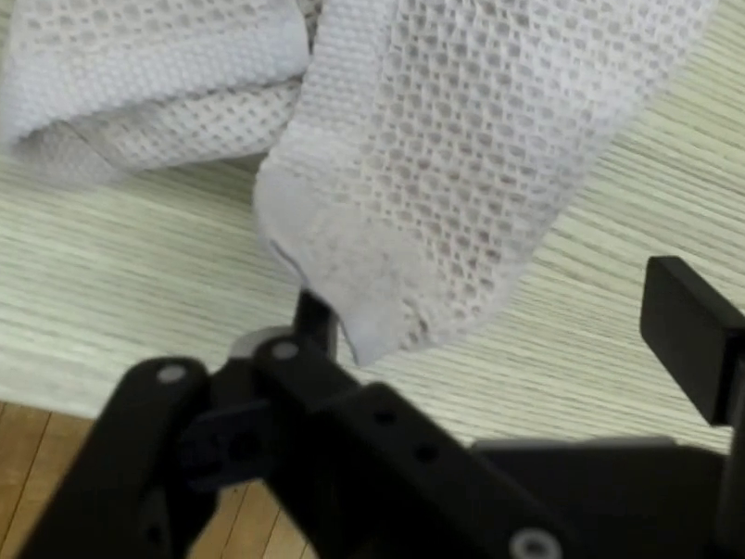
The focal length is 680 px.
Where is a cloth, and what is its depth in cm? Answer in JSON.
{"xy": [519, 4], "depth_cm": 16.9}
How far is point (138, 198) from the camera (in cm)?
21.9
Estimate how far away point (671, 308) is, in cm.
14.9
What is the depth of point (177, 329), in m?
0.23
